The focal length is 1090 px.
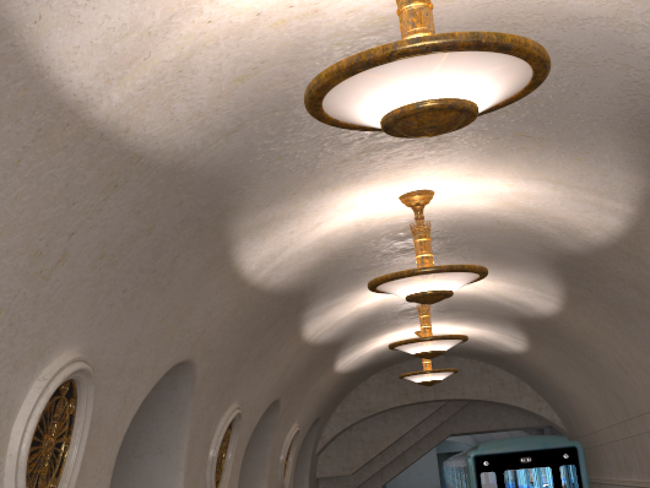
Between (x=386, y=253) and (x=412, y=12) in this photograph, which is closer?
(x=412, y=12)

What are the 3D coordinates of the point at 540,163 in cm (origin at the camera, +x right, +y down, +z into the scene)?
(161, -60, 844)

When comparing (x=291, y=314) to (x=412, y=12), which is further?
(x=291, y=314)

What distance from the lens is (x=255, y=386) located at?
13450mm

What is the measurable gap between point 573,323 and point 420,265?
5.68m

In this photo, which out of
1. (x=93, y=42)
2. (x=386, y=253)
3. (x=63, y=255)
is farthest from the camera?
(x=386, y=253)

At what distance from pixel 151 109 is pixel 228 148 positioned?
120cm

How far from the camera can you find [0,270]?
534 cm

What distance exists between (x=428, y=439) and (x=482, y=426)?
1.27 m

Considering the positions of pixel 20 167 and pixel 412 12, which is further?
pixel 20 167

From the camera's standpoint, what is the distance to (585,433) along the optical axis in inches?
813

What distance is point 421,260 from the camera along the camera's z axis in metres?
9.31

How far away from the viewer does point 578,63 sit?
20.9 feet

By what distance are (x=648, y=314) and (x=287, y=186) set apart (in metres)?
5.07

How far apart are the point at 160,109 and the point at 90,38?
3.44ft

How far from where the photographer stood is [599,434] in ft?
63.0

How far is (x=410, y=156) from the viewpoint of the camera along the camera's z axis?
8.30 m

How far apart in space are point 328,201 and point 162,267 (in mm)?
1839

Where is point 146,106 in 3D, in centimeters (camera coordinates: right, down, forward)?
(-90, -70, 545)

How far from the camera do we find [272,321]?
11847mm

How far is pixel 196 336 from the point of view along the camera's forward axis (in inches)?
376

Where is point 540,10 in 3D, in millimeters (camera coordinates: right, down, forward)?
(1089, -1190, 5755)

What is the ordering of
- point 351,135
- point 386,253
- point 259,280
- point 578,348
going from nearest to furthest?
point 351,135
point 259,280
point 386,253
point 578,348
